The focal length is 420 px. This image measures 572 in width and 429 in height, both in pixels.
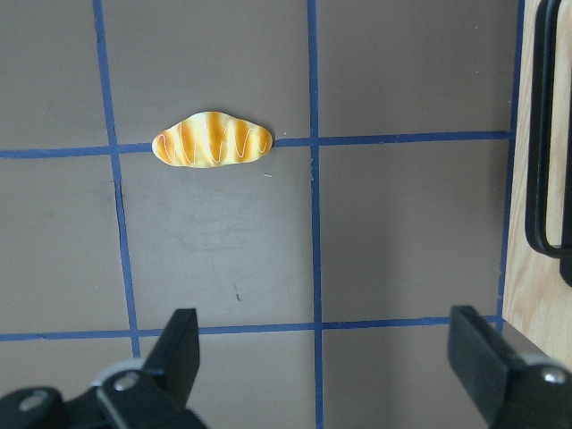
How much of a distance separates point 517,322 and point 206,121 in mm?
421

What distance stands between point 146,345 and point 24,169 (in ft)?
0.877

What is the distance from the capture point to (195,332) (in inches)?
5.44

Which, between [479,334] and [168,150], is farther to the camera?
[168,150]

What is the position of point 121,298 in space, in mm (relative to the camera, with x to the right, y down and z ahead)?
(-221, 111, 539)

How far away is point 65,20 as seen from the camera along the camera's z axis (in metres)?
0.471

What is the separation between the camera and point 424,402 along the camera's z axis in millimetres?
575

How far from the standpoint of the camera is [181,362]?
0.121 metres

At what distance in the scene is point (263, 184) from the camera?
20.15 inches

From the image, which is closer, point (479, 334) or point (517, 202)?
point (479, 334)

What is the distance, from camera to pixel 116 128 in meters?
0.496

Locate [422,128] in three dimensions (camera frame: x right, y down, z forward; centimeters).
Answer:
(15.4, -10.2, 50.1)

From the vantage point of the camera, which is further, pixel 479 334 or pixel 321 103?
pixel 321 103

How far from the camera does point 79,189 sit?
51.0 centimetres

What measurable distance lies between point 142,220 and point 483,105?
0.436m

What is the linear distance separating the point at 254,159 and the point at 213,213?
8.9cm

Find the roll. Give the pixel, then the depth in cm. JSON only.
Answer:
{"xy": [214, 141], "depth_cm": 46.9}

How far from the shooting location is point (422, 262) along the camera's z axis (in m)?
0.535
